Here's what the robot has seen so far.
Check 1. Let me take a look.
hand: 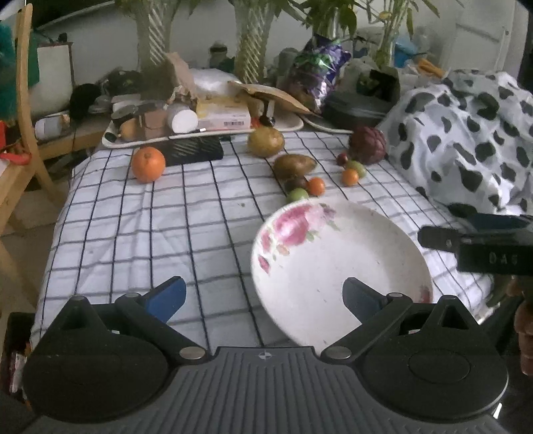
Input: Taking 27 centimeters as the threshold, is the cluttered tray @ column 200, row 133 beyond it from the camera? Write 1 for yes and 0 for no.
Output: 1
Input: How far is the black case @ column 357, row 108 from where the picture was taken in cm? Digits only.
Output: 48
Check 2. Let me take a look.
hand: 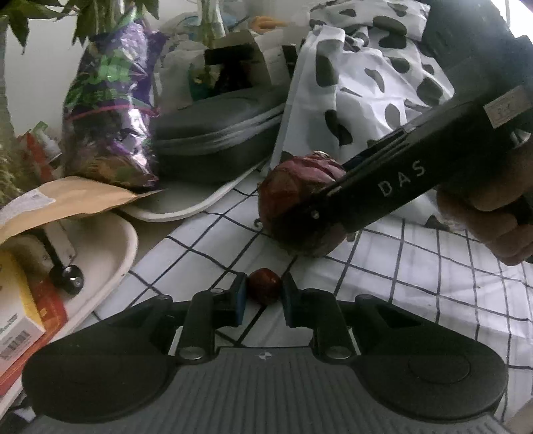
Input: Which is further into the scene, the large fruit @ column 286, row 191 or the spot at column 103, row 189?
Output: spot at column 103, row 189
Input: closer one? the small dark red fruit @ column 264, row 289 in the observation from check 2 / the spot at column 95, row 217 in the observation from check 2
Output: small dark red fruit @ column 264, row 289 in the observation from check 2
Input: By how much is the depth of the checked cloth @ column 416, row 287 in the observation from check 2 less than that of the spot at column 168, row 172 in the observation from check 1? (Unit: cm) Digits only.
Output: 20
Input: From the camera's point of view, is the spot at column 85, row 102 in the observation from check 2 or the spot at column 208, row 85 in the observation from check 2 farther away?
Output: spot at column 208, row 85 in the observation from check 2
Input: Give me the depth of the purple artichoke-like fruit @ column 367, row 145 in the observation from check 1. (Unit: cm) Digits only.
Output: 41
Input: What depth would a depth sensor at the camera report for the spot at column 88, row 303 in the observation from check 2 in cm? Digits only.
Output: 14
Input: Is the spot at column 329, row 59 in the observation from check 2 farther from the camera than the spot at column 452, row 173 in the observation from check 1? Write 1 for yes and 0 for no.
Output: 0
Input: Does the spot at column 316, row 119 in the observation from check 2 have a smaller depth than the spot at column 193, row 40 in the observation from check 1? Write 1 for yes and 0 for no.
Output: 1
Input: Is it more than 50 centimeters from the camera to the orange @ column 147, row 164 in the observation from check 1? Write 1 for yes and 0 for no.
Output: 0
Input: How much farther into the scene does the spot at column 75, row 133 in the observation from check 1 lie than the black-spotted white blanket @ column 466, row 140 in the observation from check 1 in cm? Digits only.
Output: 18
